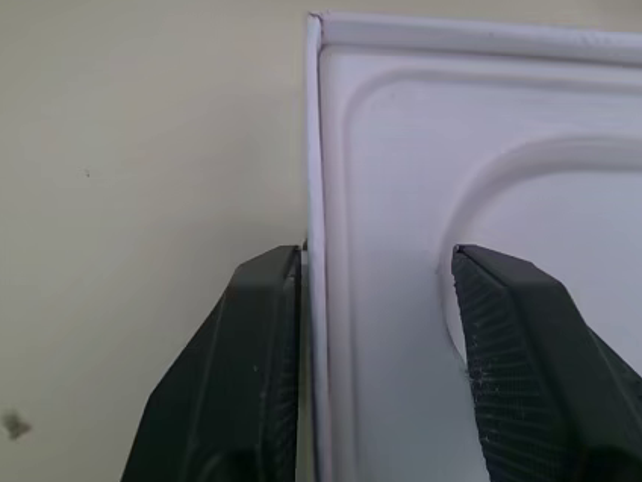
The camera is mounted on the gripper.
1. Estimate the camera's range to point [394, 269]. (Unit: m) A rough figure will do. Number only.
0.10
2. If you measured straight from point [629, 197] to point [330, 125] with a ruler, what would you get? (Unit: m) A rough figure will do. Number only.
0.06
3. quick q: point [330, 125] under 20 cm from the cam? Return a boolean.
true
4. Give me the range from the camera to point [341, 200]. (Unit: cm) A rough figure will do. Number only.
10
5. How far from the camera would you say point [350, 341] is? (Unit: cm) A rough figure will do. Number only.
9
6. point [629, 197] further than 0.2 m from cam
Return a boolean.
false
